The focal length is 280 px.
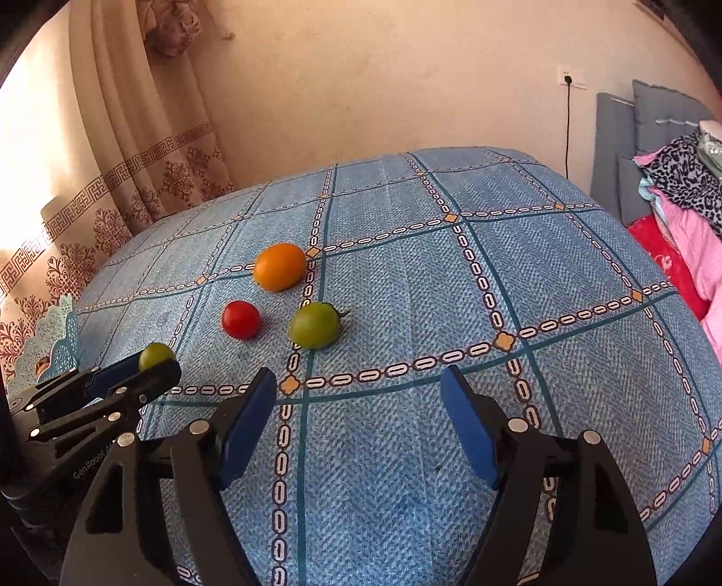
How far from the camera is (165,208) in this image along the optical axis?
0.637m

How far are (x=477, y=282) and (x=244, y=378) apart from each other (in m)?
0.167

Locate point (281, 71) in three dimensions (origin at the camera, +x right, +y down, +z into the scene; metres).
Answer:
(-0.278, -0.820, 0.731)

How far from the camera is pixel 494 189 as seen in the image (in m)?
0.252

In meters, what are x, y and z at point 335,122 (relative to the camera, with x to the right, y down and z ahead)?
(-0.087, -0.652, 0.885)

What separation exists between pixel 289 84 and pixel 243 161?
1.201 feet

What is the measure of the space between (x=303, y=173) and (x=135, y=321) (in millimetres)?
355

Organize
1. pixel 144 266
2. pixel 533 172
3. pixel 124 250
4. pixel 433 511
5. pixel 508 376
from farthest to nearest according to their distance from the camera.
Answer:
pixel 124 250 → pixel 144 266 → pixel 533 172 → pixel 508 376 → pixel 433 511

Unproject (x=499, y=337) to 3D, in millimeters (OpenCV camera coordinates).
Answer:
(80, 23, 142)

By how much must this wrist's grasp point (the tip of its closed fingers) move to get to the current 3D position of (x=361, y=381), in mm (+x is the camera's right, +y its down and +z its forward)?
(0, 10, 19)

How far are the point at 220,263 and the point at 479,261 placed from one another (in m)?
0.247

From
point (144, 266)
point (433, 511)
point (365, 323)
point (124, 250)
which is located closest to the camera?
point (433, 511)

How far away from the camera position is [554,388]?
109 millimetres

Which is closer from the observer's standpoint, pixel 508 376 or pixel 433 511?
pixel 433 511

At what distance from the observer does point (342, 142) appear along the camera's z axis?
940 mm

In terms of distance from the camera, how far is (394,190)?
301mm

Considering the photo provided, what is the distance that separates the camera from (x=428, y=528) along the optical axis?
0.085 meters

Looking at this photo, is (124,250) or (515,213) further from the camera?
(124,250)

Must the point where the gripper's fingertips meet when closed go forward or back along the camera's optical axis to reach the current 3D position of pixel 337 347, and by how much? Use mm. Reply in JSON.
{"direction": "forward", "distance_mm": 37}

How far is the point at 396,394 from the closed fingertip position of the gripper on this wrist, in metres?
0.024

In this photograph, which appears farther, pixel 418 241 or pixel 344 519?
pixel 418 241

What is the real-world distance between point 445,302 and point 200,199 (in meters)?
0.842

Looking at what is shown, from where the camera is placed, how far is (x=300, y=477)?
0.372 feet

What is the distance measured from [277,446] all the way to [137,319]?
0.751 ft

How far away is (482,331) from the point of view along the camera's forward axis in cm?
14.9

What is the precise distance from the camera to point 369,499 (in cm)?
10.1

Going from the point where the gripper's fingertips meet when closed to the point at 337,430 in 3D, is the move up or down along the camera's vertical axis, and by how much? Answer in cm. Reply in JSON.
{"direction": "down", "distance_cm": 3.0}
